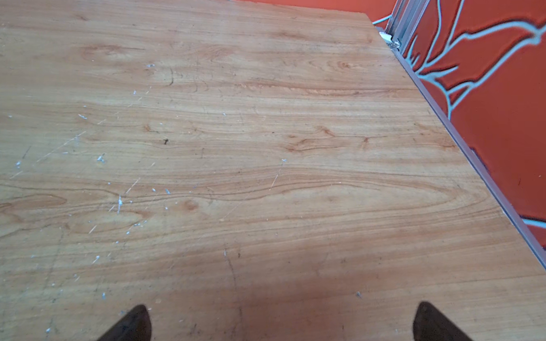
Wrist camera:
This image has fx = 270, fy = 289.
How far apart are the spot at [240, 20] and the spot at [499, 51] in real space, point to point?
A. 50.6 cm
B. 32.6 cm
B
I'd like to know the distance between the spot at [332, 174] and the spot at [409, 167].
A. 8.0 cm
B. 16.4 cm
A
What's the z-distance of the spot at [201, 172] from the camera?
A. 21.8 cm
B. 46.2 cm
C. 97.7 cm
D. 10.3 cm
A
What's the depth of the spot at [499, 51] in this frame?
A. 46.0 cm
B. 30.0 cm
B
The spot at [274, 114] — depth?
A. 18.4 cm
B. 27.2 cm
B
